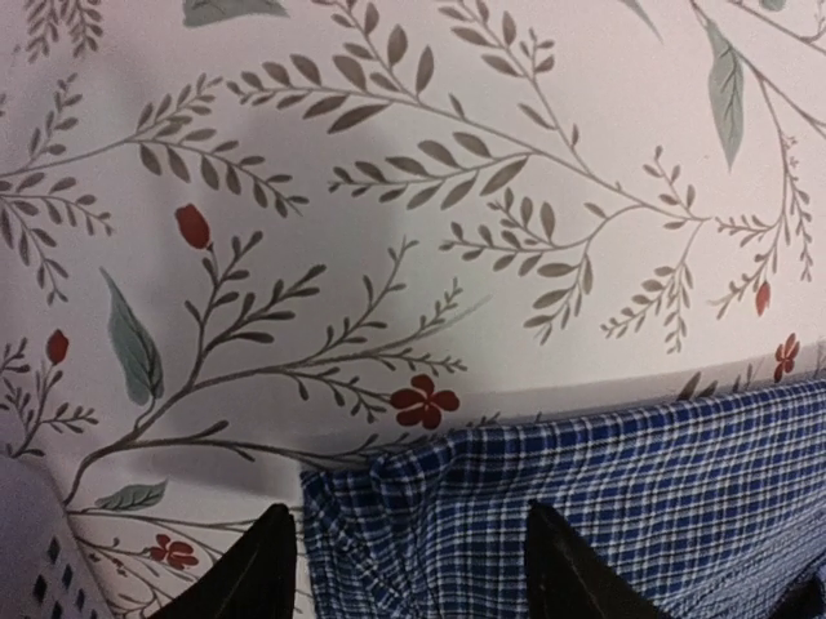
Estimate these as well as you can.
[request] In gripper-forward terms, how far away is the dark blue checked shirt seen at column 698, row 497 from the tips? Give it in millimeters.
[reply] 5 mm
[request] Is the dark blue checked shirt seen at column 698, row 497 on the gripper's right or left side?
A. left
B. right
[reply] B. right
